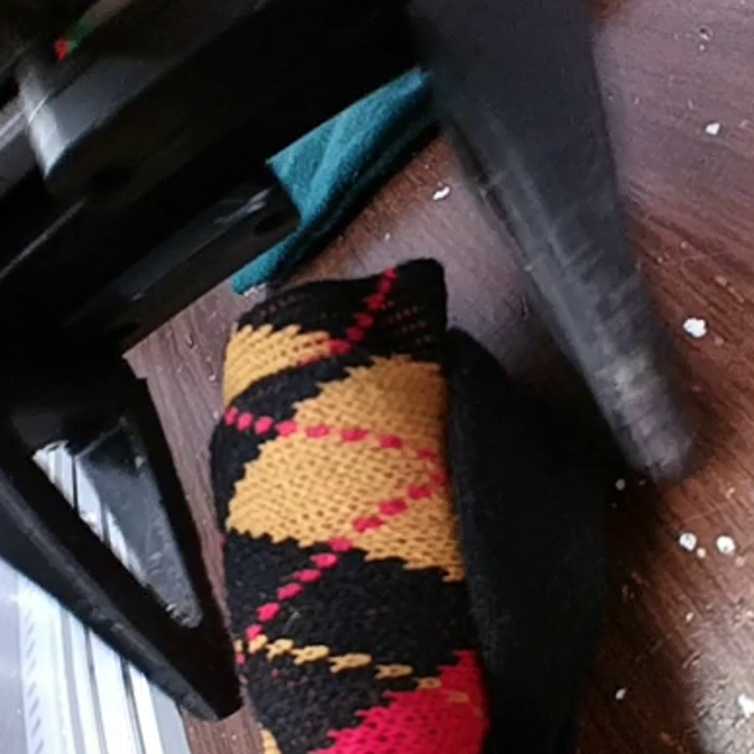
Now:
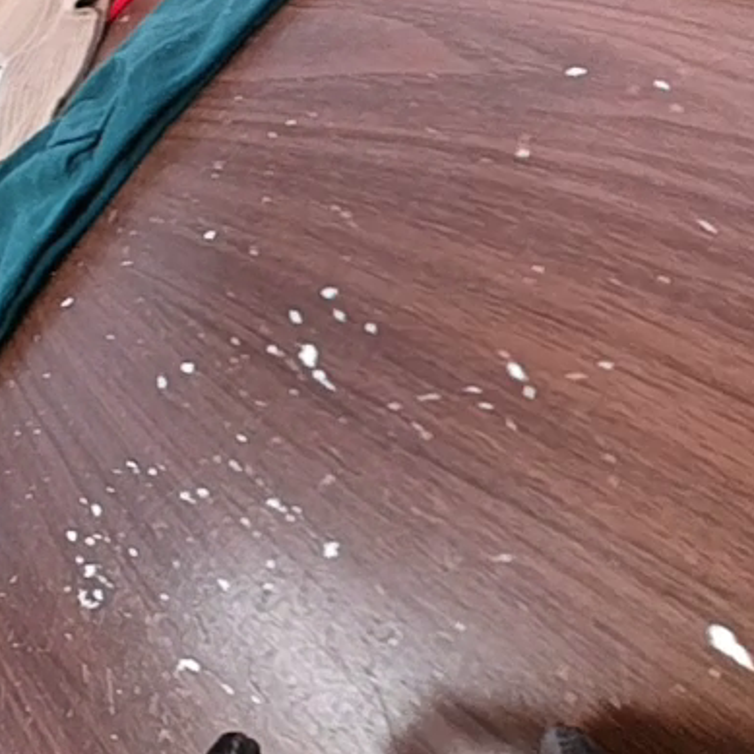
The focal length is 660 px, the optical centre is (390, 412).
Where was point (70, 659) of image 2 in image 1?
hidden
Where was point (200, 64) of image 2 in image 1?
out of view
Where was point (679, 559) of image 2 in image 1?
out of view
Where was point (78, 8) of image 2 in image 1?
out of view
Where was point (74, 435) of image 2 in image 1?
hidden
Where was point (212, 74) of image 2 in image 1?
out of view
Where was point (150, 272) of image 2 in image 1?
hidden
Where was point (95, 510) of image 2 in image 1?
hidden
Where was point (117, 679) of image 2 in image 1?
out of view
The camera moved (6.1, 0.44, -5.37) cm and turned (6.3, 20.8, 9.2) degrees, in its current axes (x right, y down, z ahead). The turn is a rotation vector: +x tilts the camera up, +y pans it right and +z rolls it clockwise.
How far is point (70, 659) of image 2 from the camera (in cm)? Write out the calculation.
Match in image 1: hidden, so can't triangulate
Estimated depth ~ 15.8 cm
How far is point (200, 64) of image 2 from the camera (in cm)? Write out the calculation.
Match in image 1: out of view, so can't triangulate
Estimated depth ~ 20.6 cm
